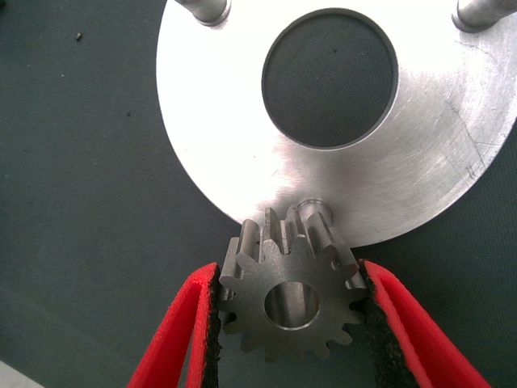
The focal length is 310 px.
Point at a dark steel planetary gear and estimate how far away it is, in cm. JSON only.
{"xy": [289, 303], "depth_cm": 9.2}
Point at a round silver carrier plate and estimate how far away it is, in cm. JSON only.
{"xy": [233, 145], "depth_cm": 13.2}
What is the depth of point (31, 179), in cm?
15.9
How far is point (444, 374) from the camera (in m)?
0.063
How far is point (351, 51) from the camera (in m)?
0.120
